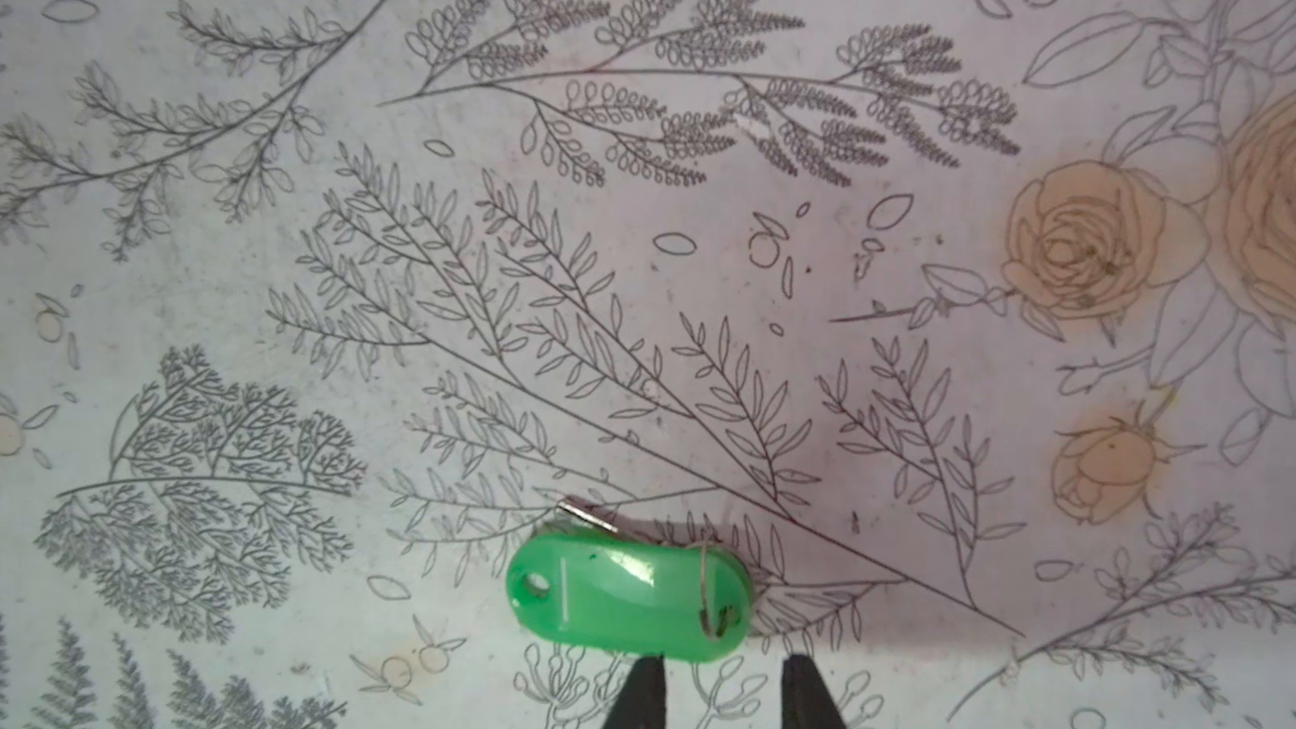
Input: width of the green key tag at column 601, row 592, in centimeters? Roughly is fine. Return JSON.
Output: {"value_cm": 2}
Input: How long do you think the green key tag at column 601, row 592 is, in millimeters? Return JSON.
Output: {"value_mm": 48}
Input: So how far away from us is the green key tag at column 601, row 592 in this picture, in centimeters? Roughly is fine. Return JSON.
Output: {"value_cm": 12}
